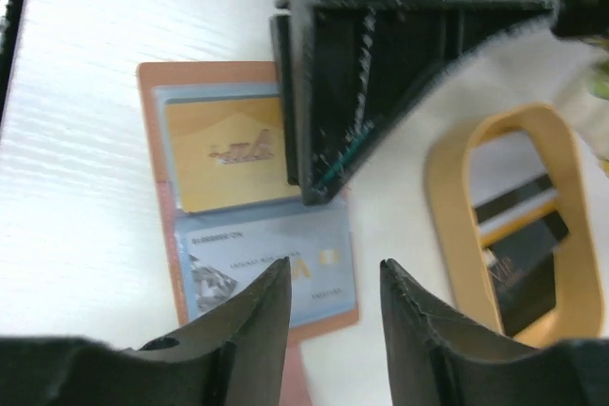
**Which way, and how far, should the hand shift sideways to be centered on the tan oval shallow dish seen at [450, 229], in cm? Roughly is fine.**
7 centimetres to the right

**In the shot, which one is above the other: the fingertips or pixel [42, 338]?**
the fingertips

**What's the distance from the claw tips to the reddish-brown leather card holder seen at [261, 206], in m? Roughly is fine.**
0.08 metres

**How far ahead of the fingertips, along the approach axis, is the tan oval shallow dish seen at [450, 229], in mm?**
76 millimetres

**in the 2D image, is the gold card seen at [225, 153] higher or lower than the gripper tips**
higher

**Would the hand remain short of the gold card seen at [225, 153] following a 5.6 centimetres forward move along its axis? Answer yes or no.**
yes

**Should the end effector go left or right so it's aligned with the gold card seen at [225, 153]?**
left

